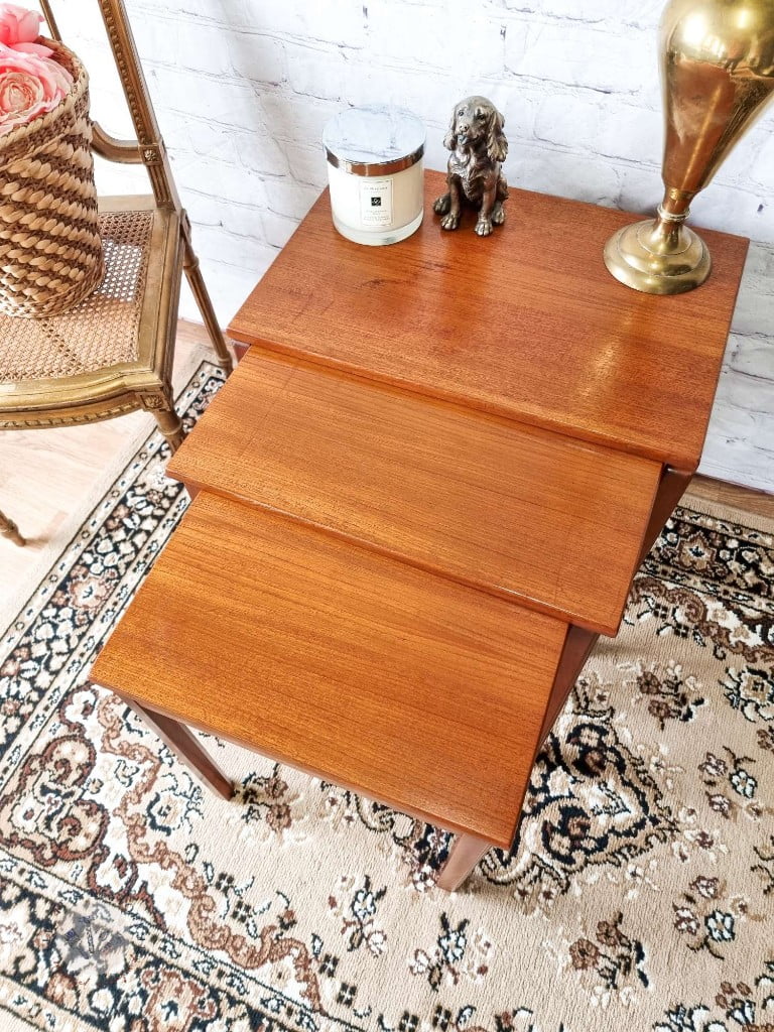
**is the scented candle in glass jar thinner than 60 millimetres across
(yes/no)**
No.

**Tell me the actual length of the silver candle lid. (Unit: millimetres) Reply in plain English.**
96 millimetres.

**From the sitting dog statue located at column 475, row 165, how far is the scented candle in glass jar located at column 376, row 173 in millimetres? Reply in plain English.**
96 millimetres or so.

